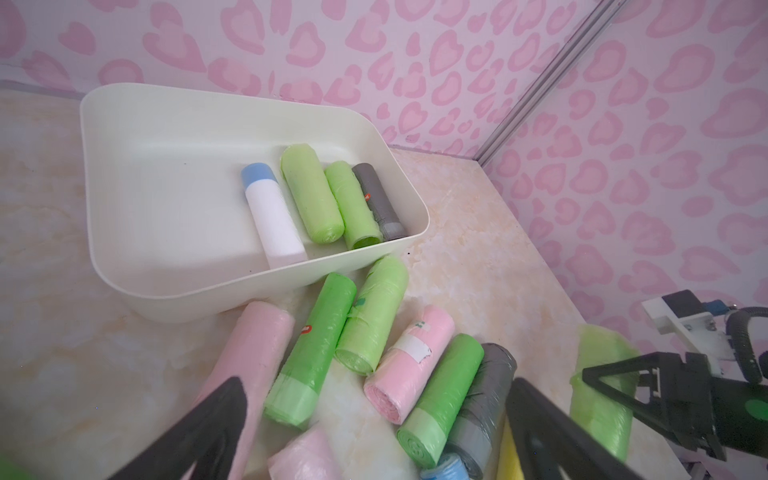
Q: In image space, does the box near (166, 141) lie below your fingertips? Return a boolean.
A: False.
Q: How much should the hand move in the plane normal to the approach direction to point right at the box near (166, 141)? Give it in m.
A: Shift 0.272 m left and 0.036 m up.
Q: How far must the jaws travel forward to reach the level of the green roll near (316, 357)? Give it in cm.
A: 12.2 cm from the fingertips.
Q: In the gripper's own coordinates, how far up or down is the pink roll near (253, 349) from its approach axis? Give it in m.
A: Move the gripper 0.101 m down.
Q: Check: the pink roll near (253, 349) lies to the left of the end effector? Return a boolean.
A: True
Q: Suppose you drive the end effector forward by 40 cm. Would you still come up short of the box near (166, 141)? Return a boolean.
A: False
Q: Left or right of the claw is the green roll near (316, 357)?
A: The green roll near (316, 357)? left.
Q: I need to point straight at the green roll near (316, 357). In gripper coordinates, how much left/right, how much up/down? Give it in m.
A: Move 0.057 m left and 0.125 m down.
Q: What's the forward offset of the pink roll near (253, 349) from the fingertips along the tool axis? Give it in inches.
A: 4.3 in in the pointing direction.
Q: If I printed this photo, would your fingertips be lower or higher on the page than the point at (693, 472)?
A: The fingertips are higher in the photo.
